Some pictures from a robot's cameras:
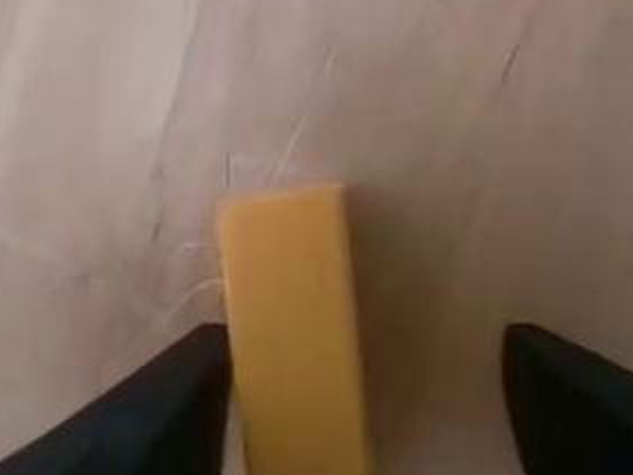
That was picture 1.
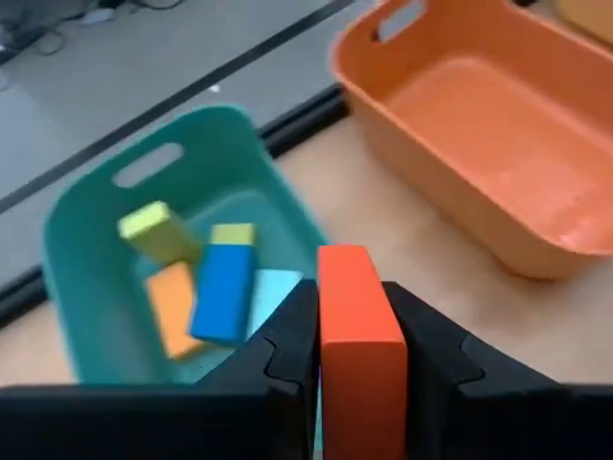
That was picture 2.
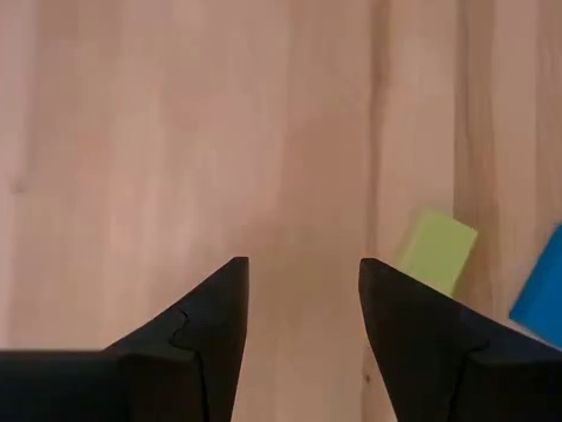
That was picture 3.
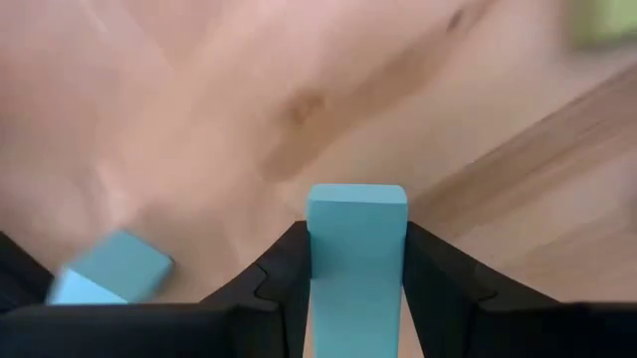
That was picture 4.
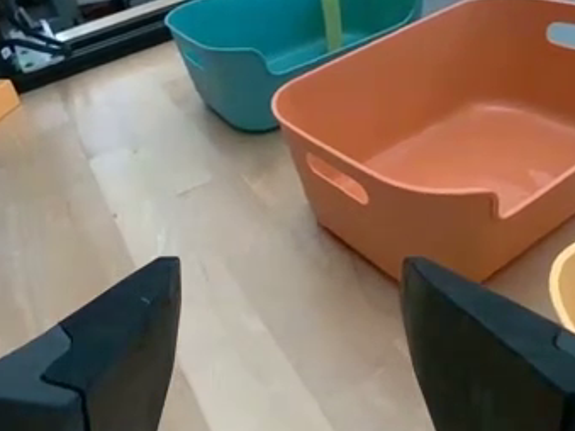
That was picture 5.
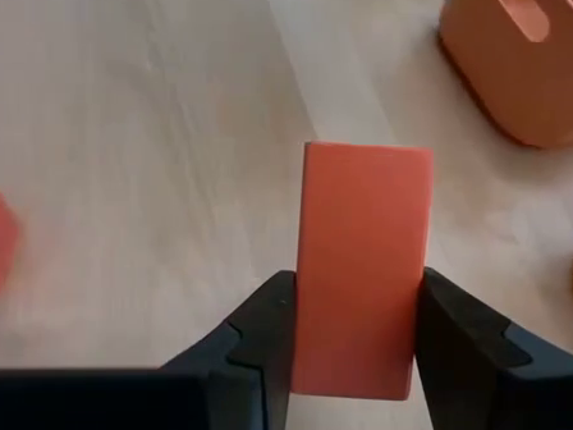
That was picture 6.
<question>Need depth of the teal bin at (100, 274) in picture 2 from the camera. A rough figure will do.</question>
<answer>It's 0.27 m away.</answer>
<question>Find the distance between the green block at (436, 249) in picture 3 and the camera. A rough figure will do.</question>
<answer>Estimated at 0.19 m.</answer>
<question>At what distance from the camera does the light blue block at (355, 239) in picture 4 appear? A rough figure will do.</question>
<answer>I'd say 0.09 m.</answer>
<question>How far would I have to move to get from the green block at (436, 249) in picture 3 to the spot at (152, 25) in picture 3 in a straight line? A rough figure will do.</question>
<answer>Straight line: 0.19 m.</answer>
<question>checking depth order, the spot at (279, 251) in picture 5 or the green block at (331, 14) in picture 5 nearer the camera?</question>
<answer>Should be the spot at (279, 251) in picture 5.</answer>
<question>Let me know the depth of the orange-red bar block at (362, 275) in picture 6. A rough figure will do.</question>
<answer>Somewhere near 0.09 m.</answer>
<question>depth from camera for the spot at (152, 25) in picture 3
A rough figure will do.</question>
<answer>Looks like 0.20 m.</answer>
